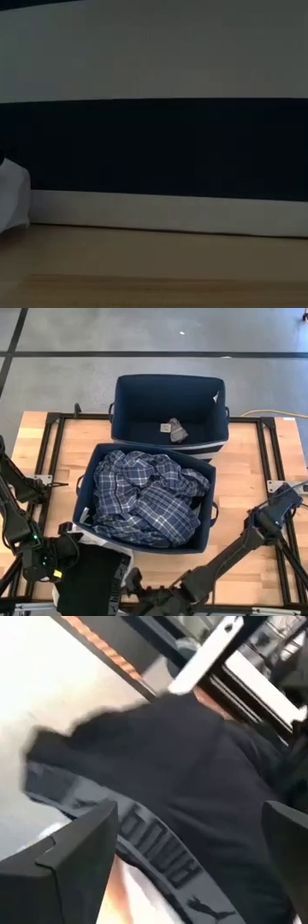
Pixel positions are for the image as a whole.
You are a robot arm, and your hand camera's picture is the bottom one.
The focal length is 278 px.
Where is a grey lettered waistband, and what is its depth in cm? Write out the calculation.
Location: (163, 851)
Edges: (123, 859), (157, 817)
Size in the image = sqrt((157 - 123)^2 + (859 - 817)^2) = 54 px
True size ≈ 3.8 cm
Depth = focal length * true size / size in the image = 278 * 3.8 / 54 = 19.6 cm
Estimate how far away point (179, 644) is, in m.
0.395
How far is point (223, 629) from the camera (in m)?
0.334
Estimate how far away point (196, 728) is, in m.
0.244
